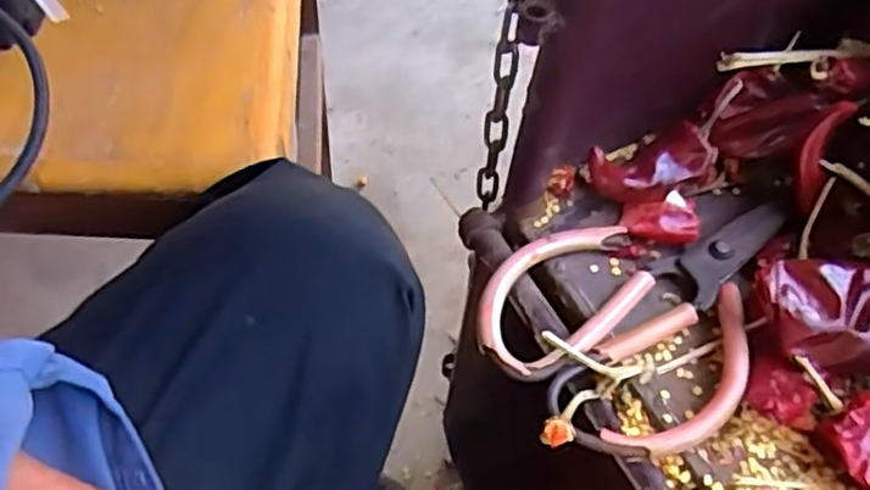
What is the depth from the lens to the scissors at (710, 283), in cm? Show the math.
Edges: (477, 327), (744, 327)
Real size across the view ≈ 11.4 cm
Size in pixels = 744 − 477 = 267 px
Focal length ≈ 810 px
Distance = focal length × real size / size in pixels = 810 × 11.4 / 267 = 34.6 cm
